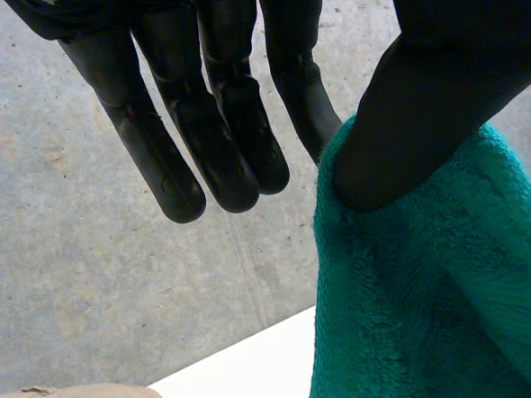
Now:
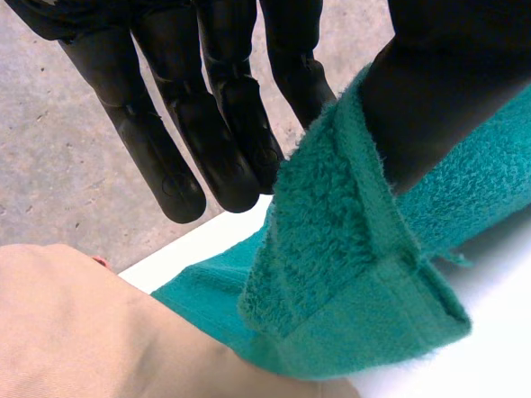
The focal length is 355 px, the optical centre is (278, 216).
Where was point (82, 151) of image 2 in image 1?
[161, 261]
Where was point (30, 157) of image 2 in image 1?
[119, 262]
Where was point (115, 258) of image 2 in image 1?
[169, 360]
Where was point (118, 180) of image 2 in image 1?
[186, 288]
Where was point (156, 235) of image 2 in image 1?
[208, 341]
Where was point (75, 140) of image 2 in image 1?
[157, 251]
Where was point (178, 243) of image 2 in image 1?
[228, 354]
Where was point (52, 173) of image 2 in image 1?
[133, 278]
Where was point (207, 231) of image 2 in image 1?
[256, 348]
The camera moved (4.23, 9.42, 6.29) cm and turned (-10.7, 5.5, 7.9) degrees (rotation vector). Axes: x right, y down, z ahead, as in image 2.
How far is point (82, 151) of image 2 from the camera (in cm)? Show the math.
In image 1: (161, 261)
Lens distortion: small
With the camera's turn undone = (161, 261) rotated by (10.7, -5.5, -7.9) degrees = (126, 213)
Disparity in y = 213 − 151 = 62 px
Pixels from centre = 213 − 216 = -3 px
Depth = (focal length × move down − pixels from centre × move ahead) / disparity = (355 × 9.42 − (-3) × 6.29) / 62 = (3344.1 − (-18.87)) / 62 = 3362.97 / 62 = 54.2 cm
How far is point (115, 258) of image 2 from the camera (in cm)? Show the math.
In image 1: (169, 360)
Lens distortion: small
With the camera's turn undone = (169, 360) rotated by (10.7, -5.5, -7.9) degrees = (154, 306)
Disparity in y = 306 − 258 = 48 px
Pixels from centre = 306 − 216 = 90 px
Depth = (focal length × move down − pixels from centre × move ahead) / disparity = (355 × 9.42 − 90 × 6.29) / 48 = (3344.1 − 566.1) / 48 = 2778 / 48 = 57.9 cm
